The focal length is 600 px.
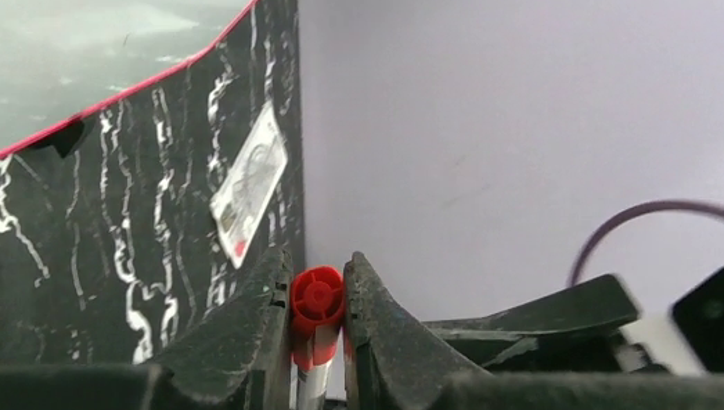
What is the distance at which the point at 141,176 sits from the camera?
0.422 meters

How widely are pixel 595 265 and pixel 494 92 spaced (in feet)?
0.790

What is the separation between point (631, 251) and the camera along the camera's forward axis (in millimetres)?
724

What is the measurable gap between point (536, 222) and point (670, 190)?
0.153 metres

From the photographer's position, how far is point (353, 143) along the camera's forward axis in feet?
2.570

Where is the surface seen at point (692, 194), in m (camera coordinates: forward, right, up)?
(0.703, 0.378, 0.012)

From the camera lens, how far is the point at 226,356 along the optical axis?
3.14 inches

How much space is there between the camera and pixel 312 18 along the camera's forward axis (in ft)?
2.548

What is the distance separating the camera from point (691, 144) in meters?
0.698

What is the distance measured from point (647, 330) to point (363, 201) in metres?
0.517

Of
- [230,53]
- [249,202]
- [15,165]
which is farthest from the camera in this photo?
[249,202]

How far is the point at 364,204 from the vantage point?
0.789 meters

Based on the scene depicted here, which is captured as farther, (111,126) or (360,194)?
(360,194)

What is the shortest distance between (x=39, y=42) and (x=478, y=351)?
0.199m

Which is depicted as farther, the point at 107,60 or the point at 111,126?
the point at 111,126

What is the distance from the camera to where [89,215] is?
0.366 metres

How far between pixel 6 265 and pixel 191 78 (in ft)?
0.777

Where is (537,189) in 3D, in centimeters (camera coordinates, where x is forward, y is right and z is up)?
(74.1, 21.3, 2.0)

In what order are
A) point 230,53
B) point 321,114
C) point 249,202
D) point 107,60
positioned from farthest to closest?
point 321,114 → point 249,202 → point 230,53 → point 107,60

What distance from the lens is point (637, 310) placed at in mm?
270

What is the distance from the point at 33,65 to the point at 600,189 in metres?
0.656

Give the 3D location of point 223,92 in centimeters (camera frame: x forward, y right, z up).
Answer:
(54.9, -12.9, 10.5)

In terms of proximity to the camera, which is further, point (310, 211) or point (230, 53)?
point (310, 211)
